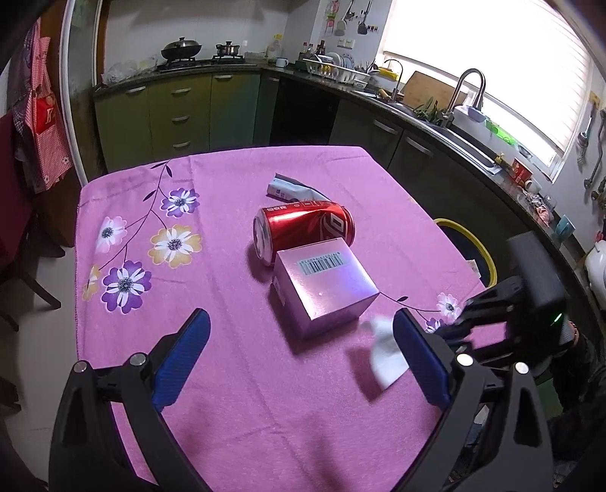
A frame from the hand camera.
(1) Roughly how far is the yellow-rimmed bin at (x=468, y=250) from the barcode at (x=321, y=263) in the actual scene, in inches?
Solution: Approximately 21.2 in.
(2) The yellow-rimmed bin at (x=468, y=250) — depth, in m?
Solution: Approximately 0.526 m.
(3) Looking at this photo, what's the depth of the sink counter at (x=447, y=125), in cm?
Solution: Approximately 98.4 cm.
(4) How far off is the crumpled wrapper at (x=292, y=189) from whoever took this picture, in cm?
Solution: Approximately 35.3 cm.
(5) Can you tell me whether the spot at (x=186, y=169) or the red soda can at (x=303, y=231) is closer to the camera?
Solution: The red soda can at (x=303, y=231).
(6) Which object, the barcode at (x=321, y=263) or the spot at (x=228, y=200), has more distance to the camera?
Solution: The spot at (x=228, y=200).
